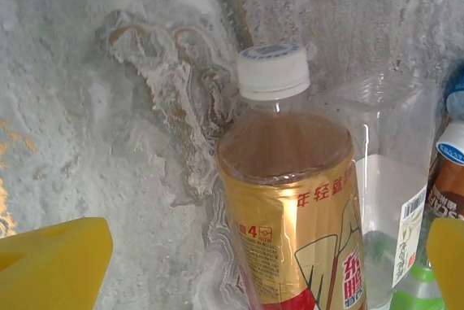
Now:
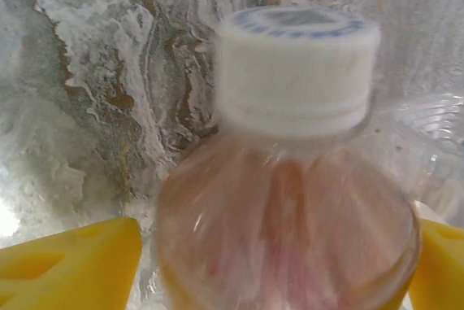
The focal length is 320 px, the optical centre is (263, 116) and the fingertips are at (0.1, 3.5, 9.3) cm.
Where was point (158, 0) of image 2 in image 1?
[191, 56]
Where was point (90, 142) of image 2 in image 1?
[166, 140]
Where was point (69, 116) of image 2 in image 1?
[155, 126]
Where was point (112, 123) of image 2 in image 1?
[176, 127]
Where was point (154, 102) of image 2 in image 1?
[196, 111]
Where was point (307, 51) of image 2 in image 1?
[274, 62]
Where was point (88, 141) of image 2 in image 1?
[165, 140]
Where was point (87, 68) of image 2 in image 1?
[161, 99]
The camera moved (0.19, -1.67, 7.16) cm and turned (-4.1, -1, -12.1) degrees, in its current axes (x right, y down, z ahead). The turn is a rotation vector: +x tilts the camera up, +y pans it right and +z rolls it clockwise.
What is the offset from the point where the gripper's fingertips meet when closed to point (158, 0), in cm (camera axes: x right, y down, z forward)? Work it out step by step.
Same point in image 1: (191, 56)
Lens distortion: small
Corrected for the turn = (191, 56) rotated by (4.1, 1, 12.1) degrees = (212, 19)
Shift in x = 212 - 158 = 54 px
Pixels from centre = 212 - 263 = -51 px
Depth = (focal length * move right - pixels from centre * move ahead) / shift = (320 * 0.19 - (-51) * 7.16) / 54 = (60.8 - (-365.16)) / 54 = 425.96 / 54 = 7.9 cm
Right of the camera = (x - centre x) * depth / focal length = (158 - 263) * 7.9 / 320 = -2.6 cm
Down from the camera = (y - centre y) * depth / focal length = (0 - 116) * 7.9 / 320 = -2.9 cm
From the fingertips = (right, down, depth) - fingertips = (-2.6, -2.9, 7.9) - (0.1, 3.5, 9.3) = (-2.7, -6.4, -1.4) cm
Would the fingertips close on that exact spot? no
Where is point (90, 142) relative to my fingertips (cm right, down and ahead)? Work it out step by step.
Same point in image 1: (166, 140)
Lens distortion: small
Corrected for the turn = (166, 140) rotated by (4.1, 1, 12.1) degrees = (172, 97)
Shift in x = 172 - 90 = 82 px
Pixels from centre = 172 - 263 = -91 px
Depth = (focal length * move right - pixels from centre * move ahead) / shift = (320 * 0.19 - (-91) * 7.16) / 82 = (60.8 - (-651.56)) / 82 = 712.36 / 82 = 8.7 cm
Right of the camera = (x - centre x) * depth / focal length = (90 - 263) * 8.7 / 320 = -4.7 cm
Down from the camera = (y - centre y) * depth / focal length = (142 - 116) * 8.7 / 320 = 0.7 cm
From the fingertips = (right, down, depth) - fingertips = (-4.7, 0.7, 8.7) - (0.1, 3.5, 9.3) = (-4.8, -2.8, -0.6) cm
Would the fingertips close on that exact spot? no
